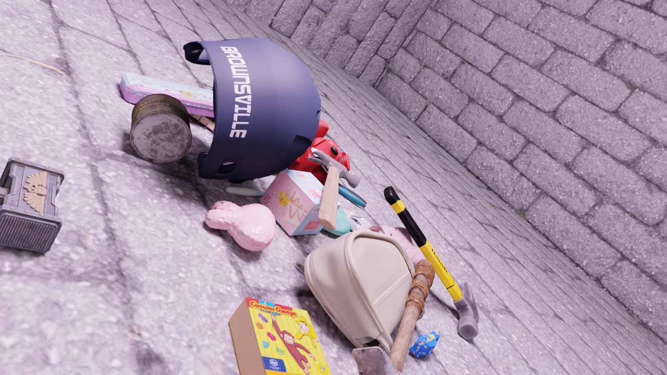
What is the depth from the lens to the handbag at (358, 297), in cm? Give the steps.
Opposite edges: (358, 230), (358, 348)
Real size across the view ≈ 18.4 cm
Size in pixels = 348 - 230 = 118 px
Focal length ≈ 480 px
Distance = focal length * real size / size in pixels = 480 * 18.4 / 118 = 74.8 cm
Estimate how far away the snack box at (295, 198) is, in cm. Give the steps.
Opposite edges: (291, 169), (291, 236)
Real size across the view ≈ 12.0 cm
Size in pixels = 236 - 169 = 67 px
Distance = focal length * real size / size in pixels = 480 * 12.0 / 67 = 86.0 cm
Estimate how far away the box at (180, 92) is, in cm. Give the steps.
Opposite edges: (119, 86), (213, 104)
Real size across the view ≈ 18.9 cm
Size in pixels = sqrt((213 - 119)^2 + (104 - 86)^2) = 96 px
Distance = focal length * real size / size in pixels = 480 * 18.9 / 96 = 94.5 cm
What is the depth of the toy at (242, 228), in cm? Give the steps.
Opposite edges: (205, 222), (276, 222)
Real size across the view ≈ 10.6 cm
Size in pixels = 276 - 205 = 71 px
Distance = focal length * real size / size in pixels = 480 * 10.6 / 71 = 71.7 cm
